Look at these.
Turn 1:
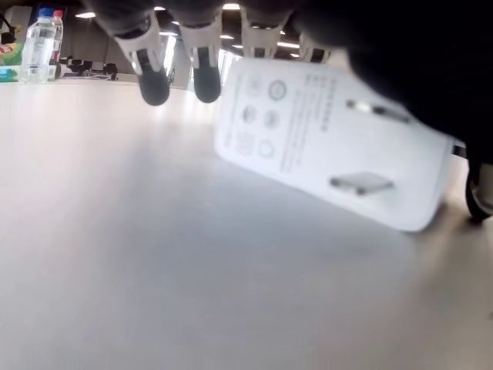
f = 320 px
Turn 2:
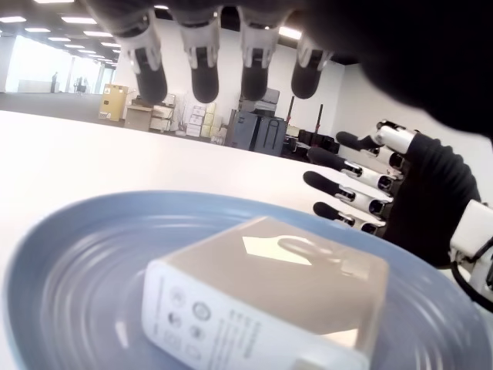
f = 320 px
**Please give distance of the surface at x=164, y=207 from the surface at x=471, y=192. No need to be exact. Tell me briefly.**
19 cm

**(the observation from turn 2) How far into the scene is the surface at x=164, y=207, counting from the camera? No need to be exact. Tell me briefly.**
Around 17 cm.

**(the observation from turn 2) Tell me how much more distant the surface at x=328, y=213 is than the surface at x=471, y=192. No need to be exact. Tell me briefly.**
Around 9 cm, I think.

